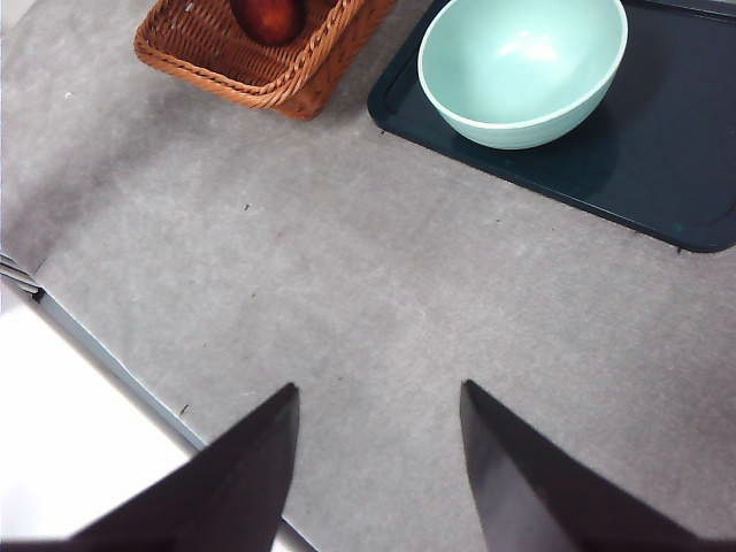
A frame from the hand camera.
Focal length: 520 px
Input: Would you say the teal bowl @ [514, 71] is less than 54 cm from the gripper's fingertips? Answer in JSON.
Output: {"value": true}
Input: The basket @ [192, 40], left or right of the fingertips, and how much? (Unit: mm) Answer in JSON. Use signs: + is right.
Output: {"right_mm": -164}
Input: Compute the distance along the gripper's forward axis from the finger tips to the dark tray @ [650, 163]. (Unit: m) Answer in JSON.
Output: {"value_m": 0.210}
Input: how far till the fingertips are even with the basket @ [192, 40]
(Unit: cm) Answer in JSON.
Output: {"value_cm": 40.2}
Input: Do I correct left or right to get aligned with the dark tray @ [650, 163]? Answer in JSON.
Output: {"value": "right"}
